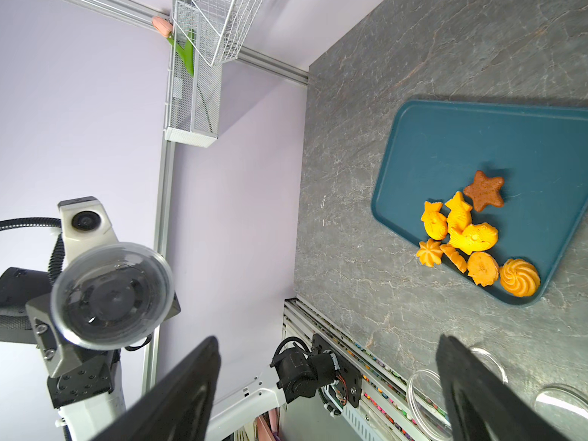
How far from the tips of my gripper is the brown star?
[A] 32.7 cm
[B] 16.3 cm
[A]

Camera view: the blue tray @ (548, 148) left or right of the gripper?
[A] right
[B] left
[A]

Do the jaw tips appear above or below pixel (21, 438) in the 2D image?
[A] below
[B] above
[B]

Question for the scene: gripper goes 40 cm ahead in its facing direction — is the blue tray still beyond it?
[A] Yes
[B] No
[B]

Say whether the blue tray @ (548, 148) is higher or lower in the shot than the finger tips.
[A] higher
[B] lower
[A]

